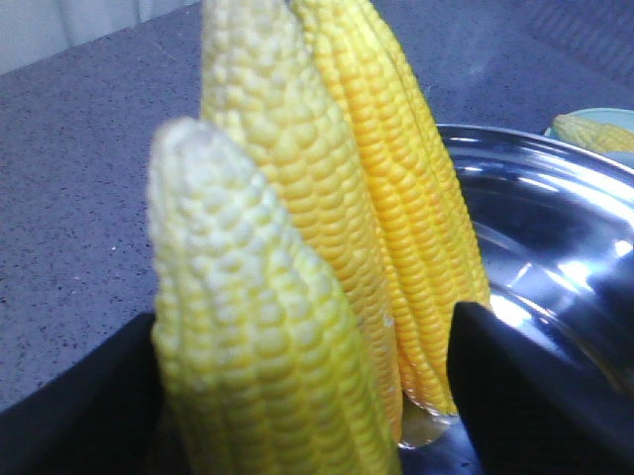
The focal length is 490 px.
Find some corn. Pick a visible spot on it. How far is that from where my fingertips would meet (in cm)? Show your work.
Where the fingertips would meet: at (306, 340), depth ≈ 12.0 cm
Corn: at (269, 376), depth ≈ 8.7 cm
Forward = object depth − fingertip depth = 8.7 − 12.0 = -3.3 cm
Right of the fingertips ≈ -0.7 cm
Down from the fingertips ≈ -0.2 cm
Total distance = √(forward² + right² + down²) = √((-3.3)² + (-0.7)² + (-0.2)²) = 3.4 cm
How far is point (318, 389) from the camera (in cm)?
9.1
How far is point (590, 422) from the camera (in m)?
0.071
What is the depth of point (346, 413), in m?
0.097
